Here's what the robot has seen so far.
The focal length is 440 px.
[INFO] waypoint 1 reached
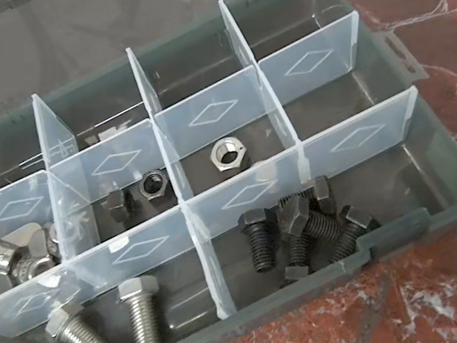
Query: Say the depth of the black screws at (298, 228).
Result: The depth is 25.9 centimeters.
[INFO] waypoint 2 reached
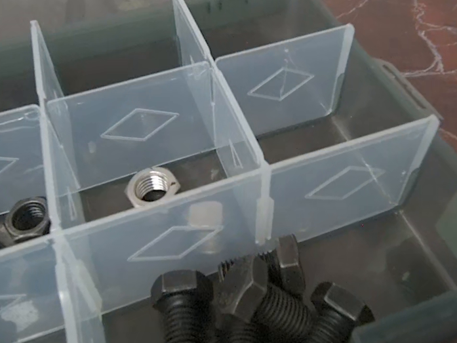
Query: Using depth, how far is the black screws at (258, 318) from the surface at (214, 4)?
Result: Estimated: 16.6 centimeters.
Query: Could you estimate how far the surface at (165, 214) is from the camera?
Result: Its depth is about 15.4 centimeters.
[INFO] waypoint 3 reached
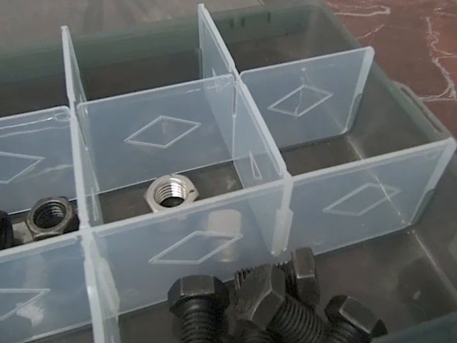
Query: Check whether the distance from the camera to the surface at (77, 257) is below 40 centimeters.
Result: Yes.
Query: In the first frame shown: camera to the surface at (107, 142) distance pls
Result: It's about 28.1 centimeters away.
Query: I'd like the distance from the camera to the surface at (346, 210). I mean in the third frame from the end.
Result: 26.6 centimeters from the camera.
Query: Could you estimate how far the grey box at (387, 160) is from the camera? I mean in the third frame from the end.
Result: The grey box at (387, 160) sits about 29.1 centimeters away.
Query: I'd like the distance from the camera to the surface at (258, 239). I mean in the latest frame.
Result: 17.9 centimeters or so.
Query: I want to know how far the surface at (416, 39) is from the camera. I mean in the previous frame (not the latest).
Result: Looks like 30.0 centimeters.
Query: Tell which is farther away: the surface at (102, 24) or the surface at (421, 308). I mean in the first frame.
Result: The surface at (102, 24) is the farther one.
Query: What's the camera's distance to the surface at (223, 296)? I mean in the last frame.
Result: Around 17.7 centimeters.
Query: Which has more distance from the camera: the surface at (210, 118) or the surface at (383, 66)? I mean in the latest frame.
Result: The surface at (383, 66) sits farther back.
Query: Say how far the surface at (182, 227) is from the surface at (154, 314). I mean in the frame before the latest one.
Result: Looks like 4.6 centimeters.
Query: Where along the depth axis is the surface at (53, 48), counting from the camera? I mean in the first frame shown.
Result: About 41.3 centimeters from the camera.
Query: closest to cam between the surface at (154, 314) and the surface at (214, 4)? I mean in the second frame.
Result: The surface at (154, 314) is closer to the camera.
